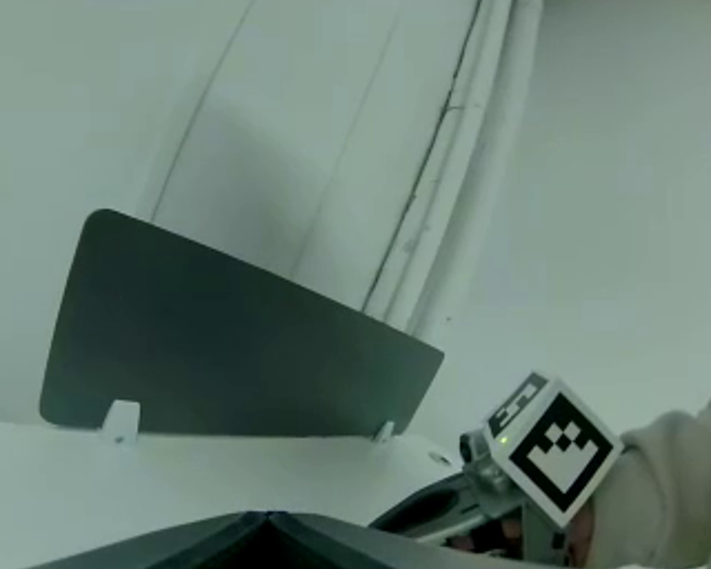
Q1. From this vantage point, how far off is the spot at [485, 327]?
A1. Approximately 821 mm

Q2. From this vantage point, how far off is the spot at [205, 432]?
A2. Approximately 385 mm

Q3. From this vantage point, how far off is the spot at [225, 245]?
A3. Approximately 431 mm

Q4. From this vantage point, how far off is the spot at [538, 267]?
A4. Approximately 838 mm

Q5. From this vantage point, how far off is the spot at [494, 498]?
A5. Approximately 188 mm

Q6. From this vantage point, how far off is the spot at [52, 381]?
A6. Approximately 240 mm

